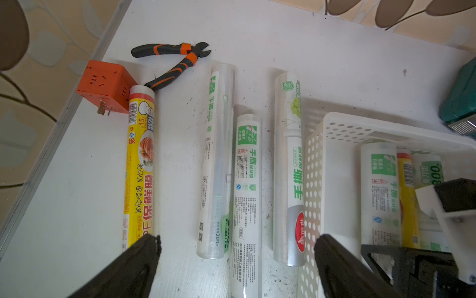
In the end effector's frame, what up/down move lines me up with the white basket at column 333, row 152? You'd move 6.8 cm down.
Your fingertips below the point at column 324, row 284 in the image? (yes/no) No.
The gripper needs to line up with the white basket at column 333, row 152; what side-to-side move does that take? Roughly 18.9 cm right.
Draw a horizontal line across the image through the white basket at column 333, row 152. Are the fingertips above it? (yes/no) No.
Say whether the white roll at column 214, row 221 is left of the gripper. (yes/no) Yes
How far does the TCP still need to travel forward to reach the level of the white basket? The white basket is 22.7 cm ahead.
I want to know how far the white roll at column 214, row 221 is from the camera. 24.1 cm, roughly.
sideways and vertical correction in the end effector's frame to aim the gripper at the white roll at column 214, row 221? The gripper should go 3.4 cm left and 11.0 cm down.
